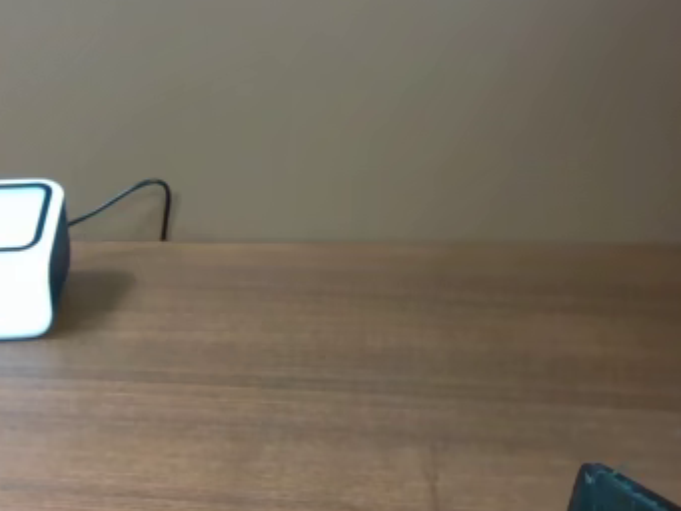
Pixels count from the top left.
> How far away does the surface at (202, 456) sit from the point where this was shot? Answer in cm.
Approx. 36.3 cm.
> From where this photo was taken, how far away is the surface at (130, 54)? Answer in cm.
Approx. 55.0 cm.
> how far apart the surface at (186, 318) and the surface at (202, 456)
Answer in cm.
Approx. 15.4 cm.
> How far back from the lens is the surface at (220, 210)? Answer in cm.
Approx. 61.8 cm.
